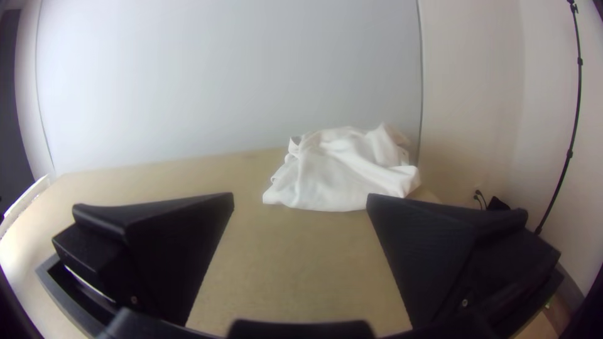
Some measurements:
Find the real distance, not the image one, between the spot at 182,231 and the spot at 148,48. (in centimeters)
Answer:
72.5 cm
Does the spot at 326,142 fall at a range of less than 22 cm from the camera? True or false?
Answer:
false
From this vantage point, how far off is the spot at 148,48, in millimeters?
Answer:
514 mm
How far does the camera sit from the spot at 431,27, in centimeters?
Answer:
61.2 cm
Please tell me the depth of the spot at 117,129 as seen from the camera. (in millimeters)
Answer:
578 mm
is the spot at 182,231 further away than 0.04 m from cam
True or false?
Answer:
true
